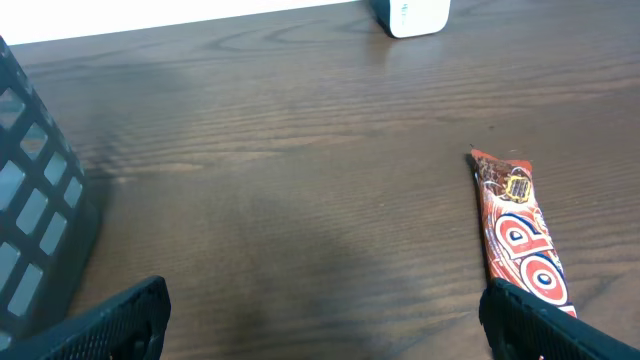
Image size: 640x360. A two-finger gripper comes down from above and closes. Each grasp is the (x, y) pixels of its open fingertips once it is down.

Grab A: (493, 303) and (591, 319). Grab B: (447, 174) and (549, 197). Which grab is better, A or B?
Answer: B

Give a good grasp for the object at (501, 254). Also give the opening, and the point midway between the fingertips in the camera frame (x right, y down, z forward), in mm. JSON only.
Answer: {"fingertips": [[464, 220], [544, 214]], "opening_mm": 64, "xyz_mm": [141, 28, 249]}

